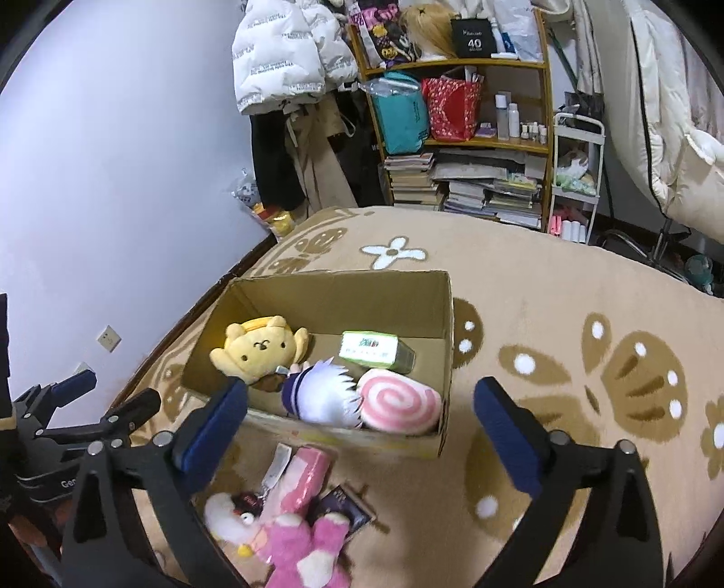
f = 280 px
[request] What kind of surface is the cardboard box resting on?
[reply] A beige blanket with a flower pattern
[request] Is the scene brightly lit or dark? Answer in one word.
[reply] Bright
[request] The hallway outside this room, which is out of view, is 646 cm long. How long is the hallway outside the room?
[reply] The hallway is 646 cm long.
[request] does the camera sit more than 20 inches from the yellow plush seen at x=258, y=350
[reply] No
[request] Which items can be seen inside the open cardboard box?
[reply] Yellow plush, white fluffy item, pink swirl cushion, green and white pack
